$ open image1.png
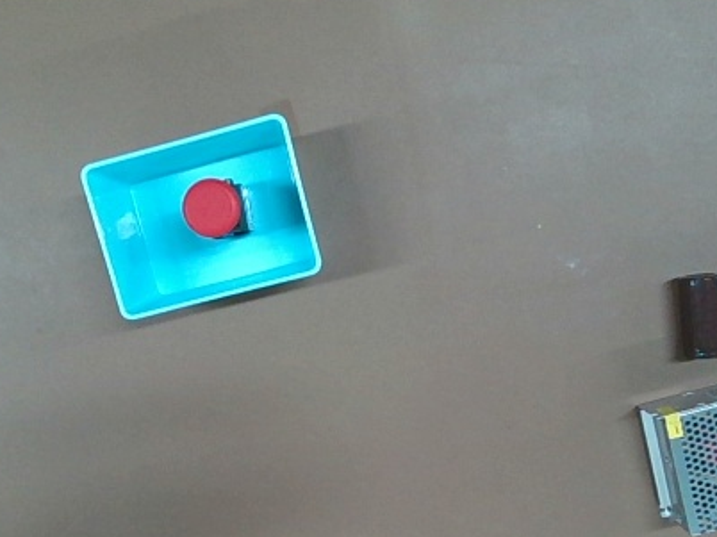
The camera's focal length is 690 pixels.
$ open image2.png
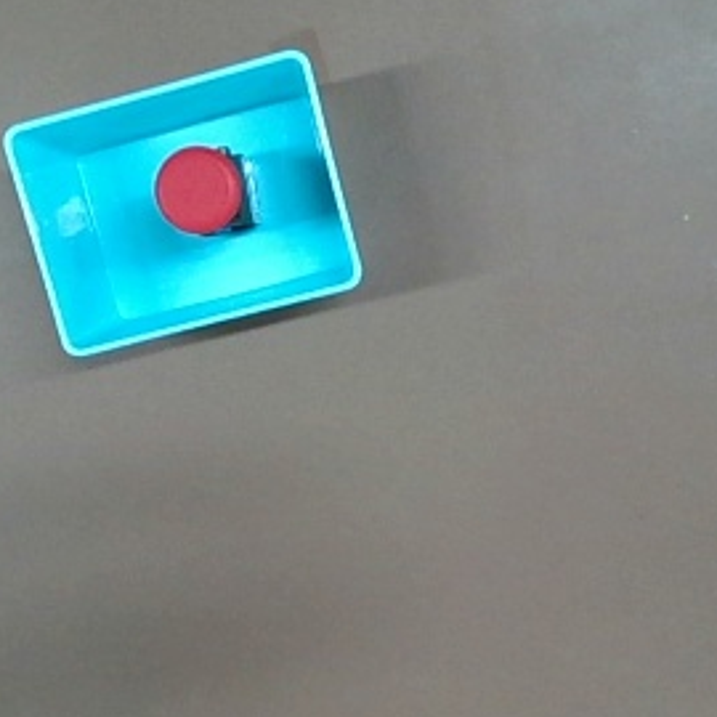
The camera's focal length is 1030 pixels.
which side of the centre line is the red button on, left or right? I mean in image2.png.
Left
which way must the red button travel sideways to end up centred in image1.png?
Right
